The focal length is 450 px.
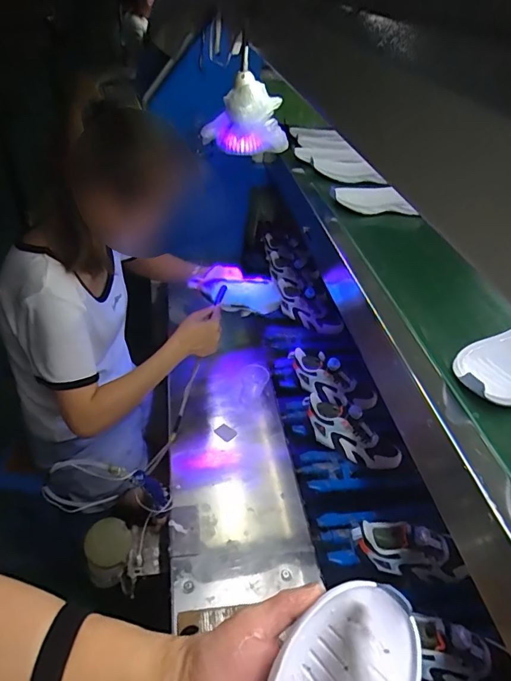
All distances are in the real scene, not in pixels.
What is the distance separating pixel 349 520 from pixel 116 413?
45.5cm

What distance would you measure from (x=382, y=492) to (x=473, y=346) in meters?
0.413

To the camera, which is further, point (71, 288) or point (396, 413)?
point (396, 413)

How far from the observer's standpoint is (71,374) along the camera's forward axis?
0.727m

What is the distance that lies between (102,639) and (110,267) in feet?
1.789

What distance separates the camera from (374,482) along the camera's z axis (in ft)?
2.783

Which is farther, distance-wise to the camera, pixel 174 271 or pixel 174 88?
pixel 174 271

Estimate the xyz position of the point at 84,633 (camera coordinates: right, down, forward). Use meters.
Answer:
(-0.127, 0.218, 0.332)

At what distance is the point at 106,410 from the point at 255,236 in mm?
734

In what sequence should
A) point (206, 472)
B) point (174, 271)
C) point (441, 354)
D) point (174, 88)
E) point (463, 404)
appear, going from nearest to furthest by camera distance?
point (463, 404)
point (441, 354)
point (206, 472)
point (174, 88)
point (174, 271)

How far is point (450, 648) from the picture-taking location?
0.586 metres

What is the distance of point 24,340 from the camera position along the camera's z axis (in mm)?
729

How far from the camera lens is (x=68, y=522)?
1280mm

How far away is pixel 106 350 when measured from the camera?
2.909ft

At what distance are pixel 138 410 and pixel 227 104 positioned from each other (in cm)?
63.1

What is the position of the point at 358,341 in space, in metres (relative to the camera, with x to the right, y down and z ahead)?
(0.222, 0.002, 0.958)

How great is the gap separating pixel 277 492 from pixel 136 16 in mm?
1725

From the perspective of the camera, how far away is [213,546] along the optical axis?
0.709m

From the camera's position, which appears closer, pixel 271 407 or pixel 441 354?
pixel 441 354

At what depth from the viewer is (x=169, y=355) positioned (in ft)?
2.598

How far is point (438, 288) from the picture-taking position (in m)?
0.676

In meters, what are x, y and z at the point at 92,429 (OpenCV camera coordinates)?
(-0.282, 0.154, 0.769)

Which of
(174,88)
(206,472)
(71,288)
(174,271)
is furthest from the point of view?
(174,271)
